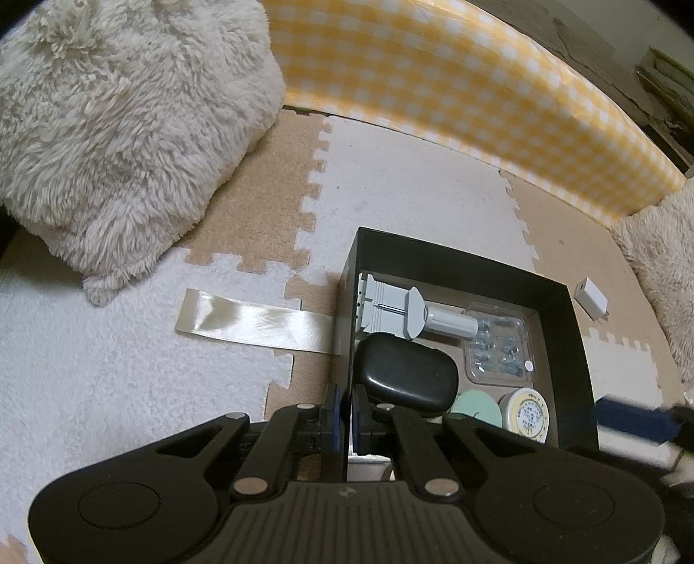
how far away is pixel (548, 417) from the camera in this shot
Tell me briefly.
It's 0.233 meters away.
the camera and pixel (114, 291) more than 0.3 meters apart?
no
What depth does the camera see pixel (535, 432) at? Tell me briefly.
Depth: 0.220 meters.
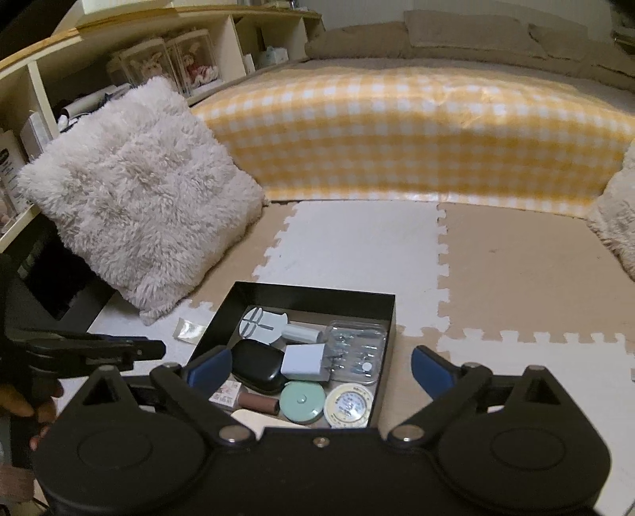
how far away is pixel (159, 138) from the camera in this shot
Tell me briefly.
It's 0.391 meters away.
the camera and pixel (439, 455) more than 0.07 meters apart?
no
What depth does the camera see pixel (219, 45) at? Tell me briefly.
Depth: 0.704 meters.
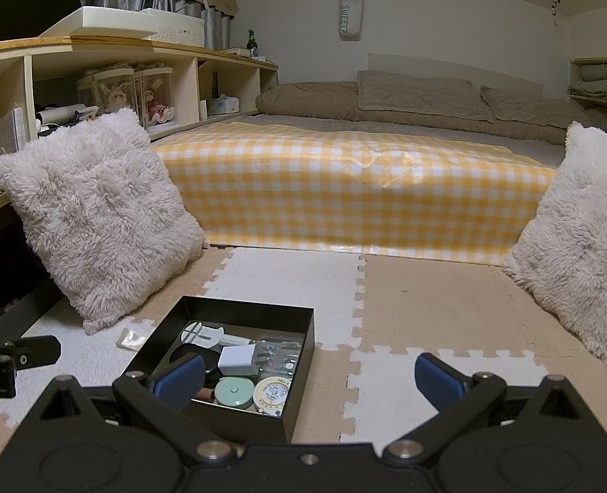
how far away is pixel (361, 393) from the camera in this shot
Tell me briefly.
It's 0.366 meters away.
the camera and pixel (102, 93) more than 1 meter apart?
no
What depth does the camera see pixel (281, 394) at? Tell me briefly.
Depth: 0.347 meters.
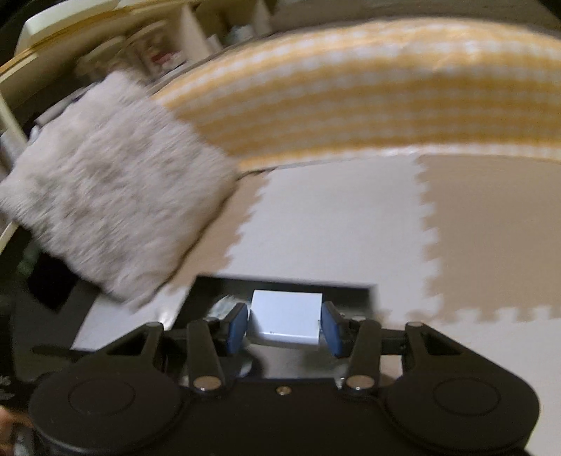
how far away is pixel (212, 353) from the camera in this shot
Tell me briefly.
It's 0.070 meters away.
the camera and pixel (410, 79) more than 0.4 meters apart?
no
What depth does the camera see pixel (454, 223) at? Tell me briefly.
Depth: 0.281 meters.
